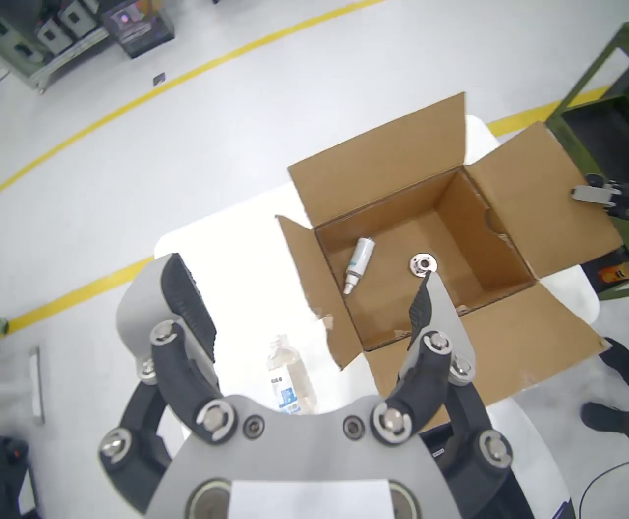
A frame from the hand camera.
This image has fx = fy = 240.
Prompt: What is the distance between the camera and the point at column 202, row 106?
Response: 1.696 m.

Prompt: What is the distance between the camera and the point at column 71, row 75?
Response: 2.245 m.

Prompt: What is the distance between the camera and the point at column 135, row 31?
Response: 1.827 m.

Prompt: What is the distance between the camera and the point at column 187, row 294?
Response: 0.103 m.

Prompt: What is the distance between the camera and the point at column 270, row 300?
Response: 0.534 m.

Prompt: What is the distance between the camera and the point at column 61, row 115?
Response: 2.068 m.

